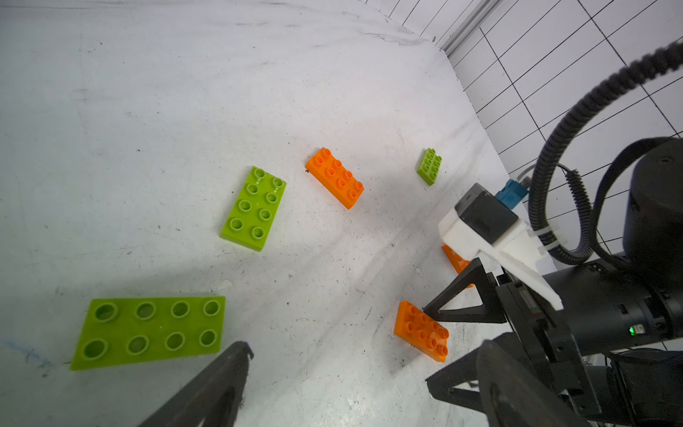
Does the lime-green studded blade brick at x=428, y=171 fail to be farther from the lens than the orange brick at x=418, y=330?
no
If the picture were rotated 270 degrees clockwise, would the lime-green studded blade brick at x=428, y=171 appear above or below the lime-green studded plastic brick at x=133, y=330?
above
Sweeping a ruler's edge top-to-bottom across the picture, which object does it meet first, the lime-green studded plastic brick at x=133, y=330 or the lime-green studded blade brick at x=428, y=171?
the lime-green studded blade brick
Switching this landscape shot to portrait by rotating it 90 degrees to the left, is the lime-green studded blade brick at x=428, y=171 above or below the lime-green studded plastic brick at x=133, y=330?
above
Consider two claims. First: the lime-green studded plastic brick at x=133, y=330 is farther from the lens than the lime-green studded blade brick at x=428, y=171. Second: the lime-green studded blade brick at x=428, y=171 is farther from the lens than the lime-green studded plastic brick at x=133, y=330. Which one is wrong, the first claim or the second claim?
the first claim
